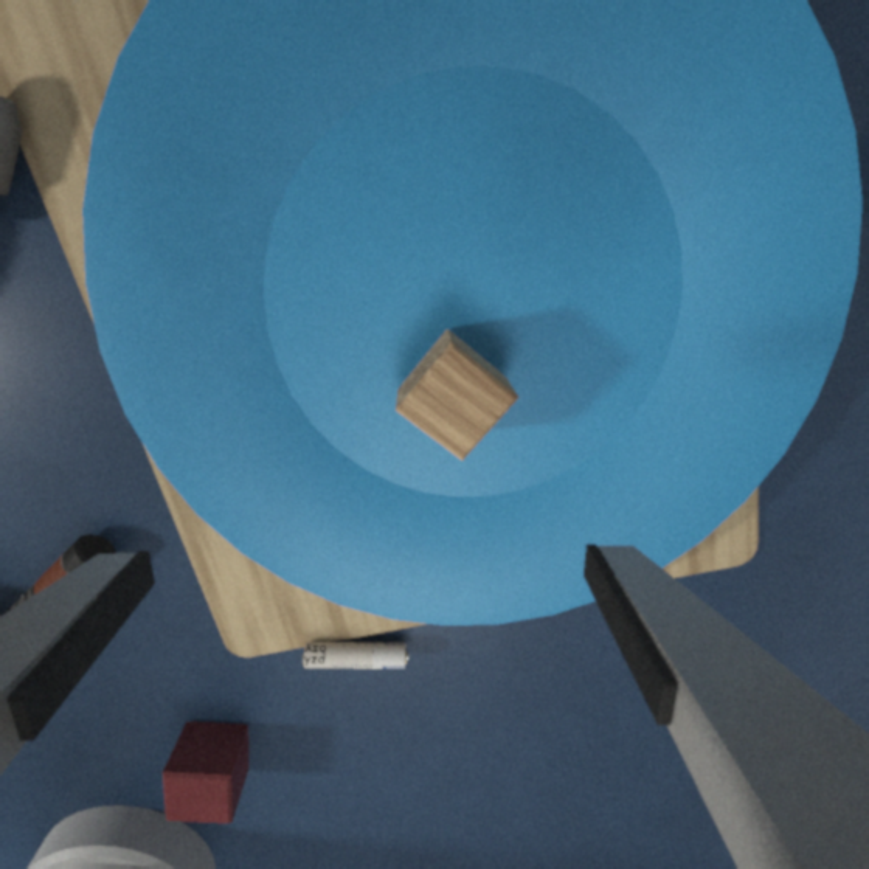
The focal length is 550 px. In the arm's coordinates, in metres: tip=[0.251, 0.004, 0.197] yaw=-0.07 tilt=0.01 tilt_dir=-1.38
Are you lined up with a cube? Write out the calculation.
Cube: at (455, 396)
Where the gripper would land: (391, 409)
Offset right in the image ~ 0.022 m
Offset up in the image ~ 0.013 m
Image right, in the arm's axes = (cos(yaw), sin(yaw)) = (cos(-0.07), sin(-0.07)) = (0.998, -0.070)
Image up, in the arm's axes = (-sin(yaw), cos(yaw)) = (0.070, 0.998)
Move = offset right * image right + offset up * image up = 0.022 * (0.998, -0.070) + 0.013 * (0.070, 0.998) = (0.023, 0.011) m
New position = tip + move = (0.251, 0.004) + (0.023, 0.011) = (0.274, 0.015) m
Length of the move = sqrt(0.023**2 + 0.011**2) = 0.025 m
Lined up (within 0.02 m)? 0.025 >= 0.02, so no
